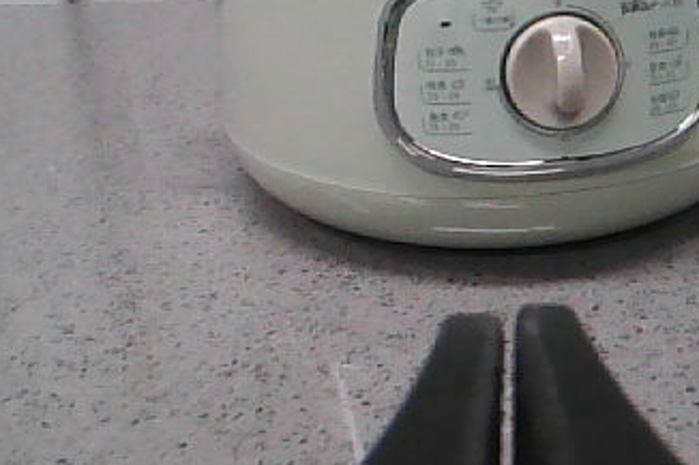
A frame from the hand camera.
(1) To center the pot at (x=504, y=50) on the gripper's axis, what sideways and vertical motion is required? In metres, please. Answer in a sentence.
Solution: The sideways and vertical offset from the gripper's axis to the pot at (x=504, y=50) is 0.006 m to the right and 0.039 m down.
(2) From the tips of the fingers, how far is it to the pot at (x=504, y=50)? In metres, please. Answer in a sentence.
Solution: The straight-line distance between the gripper tips and the pot at (x=504, y=50) is 0.241 m.
